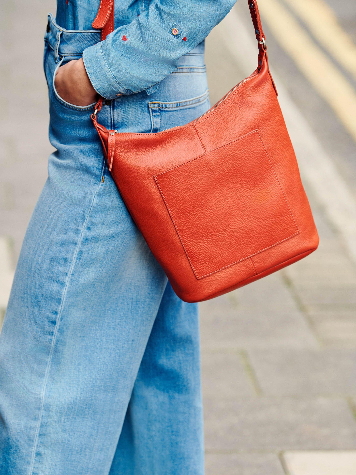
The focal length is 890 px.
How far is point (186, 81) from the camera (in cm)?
149.9
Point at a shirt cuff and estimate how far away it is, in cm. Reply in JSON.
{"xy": [101, 73], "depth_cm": 138.6}
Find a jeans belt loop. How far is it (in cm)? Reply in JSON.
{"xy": [58, 45], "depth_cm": 144.7}
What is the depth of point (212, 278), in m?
1.474
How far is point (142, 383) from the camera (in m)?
1.749
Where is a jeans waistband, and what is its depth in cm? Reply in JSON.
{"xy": [83, 40], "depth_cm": 143.0}
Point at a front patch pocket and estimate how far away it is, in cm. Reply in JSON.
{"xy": [226, 205], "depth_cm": 146.9}
